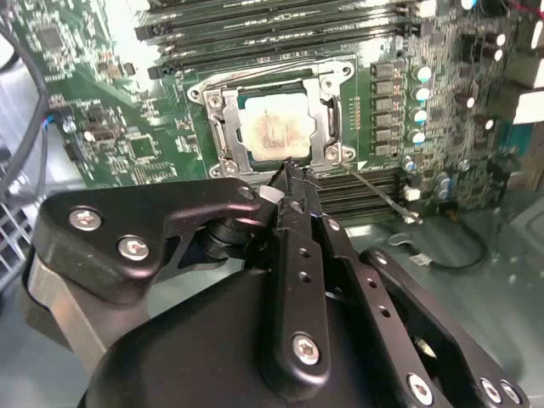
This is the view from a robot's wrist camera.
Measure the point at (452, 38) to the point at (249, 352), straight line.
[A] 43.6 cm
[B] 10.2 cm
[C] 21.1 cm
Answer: [C]
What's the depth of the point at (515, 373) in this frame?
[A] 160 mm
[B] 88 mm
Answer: [A]
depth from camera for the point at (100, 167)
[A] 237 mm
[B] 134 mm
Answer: [A]
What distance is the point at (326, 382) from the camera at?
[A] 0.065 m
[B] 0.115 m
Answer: [A]
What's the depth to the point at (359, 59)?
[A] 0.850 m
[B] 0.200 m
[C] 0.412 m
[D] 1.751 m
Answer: [B]
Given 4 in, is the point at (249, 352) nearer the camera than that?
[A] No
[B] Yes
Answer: [B]
